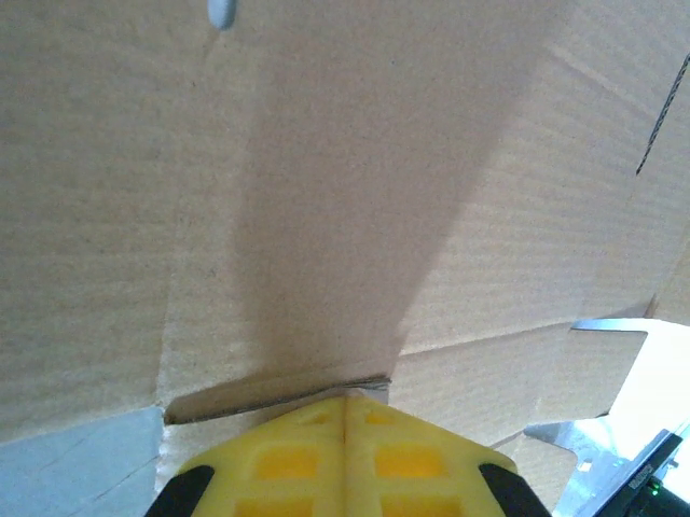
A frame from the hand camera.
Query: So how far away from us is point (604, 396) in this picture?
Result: ~209mm
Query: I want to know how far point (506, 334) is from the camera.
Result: ~122mm
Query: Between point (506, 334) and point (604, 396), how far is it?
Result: ~129mm
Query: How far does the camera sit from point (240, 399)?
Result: ~75mm
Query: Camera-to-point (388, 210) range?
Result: ~77mm
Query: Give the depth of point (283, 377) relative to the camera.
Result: ~78mm
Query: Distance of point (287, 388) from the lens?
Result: ~80mm
